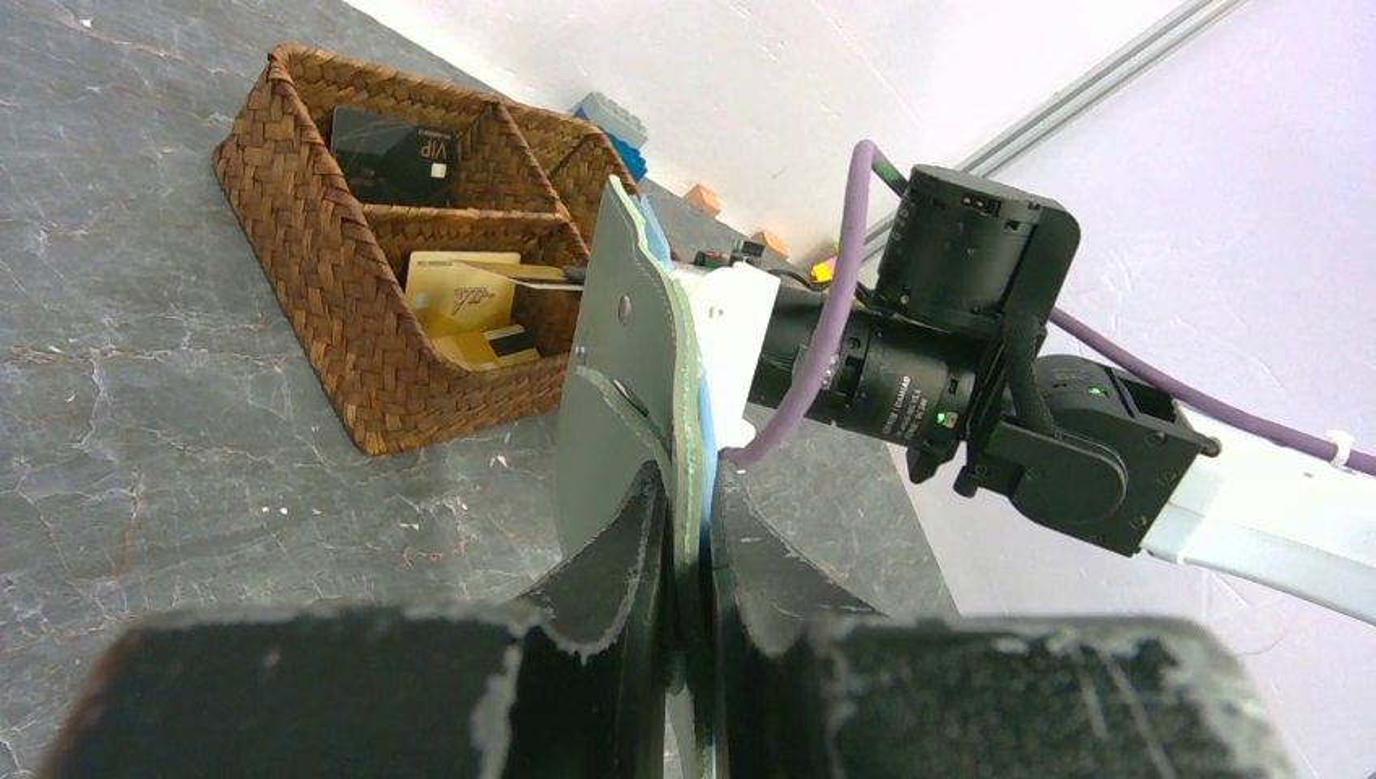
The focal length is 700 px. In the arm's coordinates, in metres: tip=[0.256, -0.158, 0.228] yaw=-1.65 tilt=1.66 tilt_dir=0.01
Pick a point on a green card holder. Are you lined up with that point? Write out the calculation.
Green card holder: at (627, 383)
Where the gripper would land if it went straight down: (272, 749)
Offset right in the picture ≈ -0.013 m (as if seen from straight overhead; perspective puts the point's pixel right of the landing spot)
Offset up in the picture ≈ 0.026 m
Picture right, in the arm's axes = (cos(yaw), sin(yaw)) = (cos(-1.65), sin(-1.65)) = (-0.079, -0.997)
Picture up, in the arm's axes = (-sin(yaw), cos(yaw)) = (0.997, -0.079)
Move = offset right × picture right + offset up × picture up = -0.013 × (-0.079, -0.997) + 0.026 × (0.997, -0.079) = (0.027, 0.011) m
Target = tip + move = (0.256, -0.158) + (0.027, 0.011) = (0.283, -0.147) m
Length of the move = √(0.027² + 0.011²) = 0.029 m
Lined up (within 0.02 m)? 0.029 ≥ 0.02, so no
